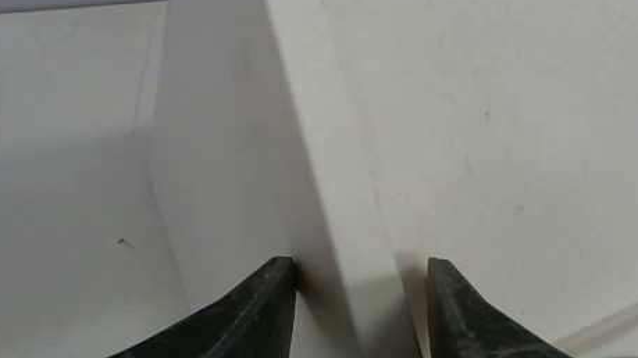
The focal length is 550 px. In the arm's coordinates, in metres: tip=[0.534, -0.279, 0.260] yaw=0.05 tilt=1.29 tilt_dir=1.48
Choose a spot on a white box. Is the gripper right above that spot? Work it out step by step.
White box: at (224, 79)
Going straight down, the gripper lands at: (360, 270)
Error right in the picture ≈ -0.041 m
Error up in the picture ≈ 0.060 m
Picture right, in the arm's axes = (cos(yaw), sin(yaw)) = (cos(0.05), sin(0.05)) = (0.999, 0.050)
Picture up, in the arm's axes = (-sin(yaw), cos(yaw)) = (-0.050, 0.999)
Move = error right * picture right + error up * picture up = -0.041 * (0.999, 0.050) + 0.060 * (-0.050, 0.999) = (-0.044, 0.058) m
Target = tip + move = (0.534, -0.279) + (-0.044, 0.058) = (0.490, -0.221) m
Distance to move = sqrt((-0.044)^2 + 0.058^2) = 0.073 m
Lined up (within 0.02 m)? 0.073 >= 0.02, so no
